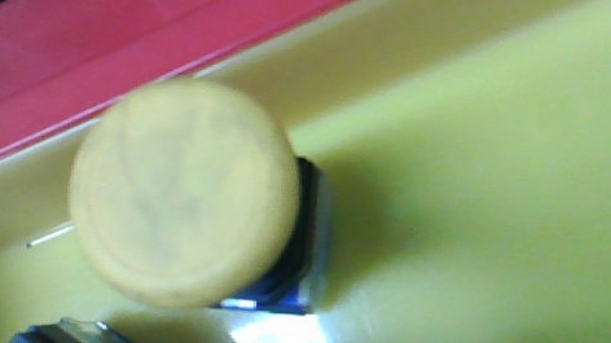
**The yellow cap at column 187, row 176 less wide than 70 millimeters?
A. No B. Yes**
B. Yes

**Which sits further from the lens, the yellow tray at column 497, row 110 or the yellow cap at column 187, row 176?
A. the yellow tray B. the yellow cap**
A. the yellow tray

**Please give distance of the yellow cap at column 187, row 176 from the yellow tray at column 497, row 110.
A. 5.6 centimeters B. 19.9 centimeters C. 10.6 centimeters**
C. 10.6 centimeters

